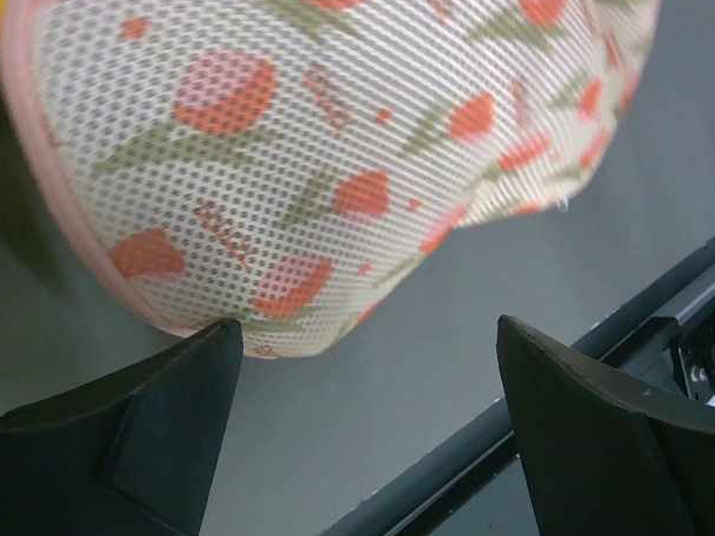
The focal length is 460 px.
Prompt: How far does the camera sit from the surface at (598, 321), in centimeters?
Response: 32.6 cm

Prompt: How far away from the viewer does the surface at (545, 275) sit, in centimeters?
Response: 29.7 cm

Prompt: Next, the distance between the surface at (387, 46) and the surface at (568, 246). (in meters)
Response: 0.229 m

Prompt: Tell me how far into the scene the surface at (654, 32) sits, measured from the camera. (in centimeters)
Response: 36.2 cm

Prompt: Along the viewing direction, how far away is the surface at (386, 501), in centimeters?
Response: 24.6 cm

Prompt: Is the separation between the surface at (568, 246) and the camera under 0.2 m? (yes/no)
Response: no

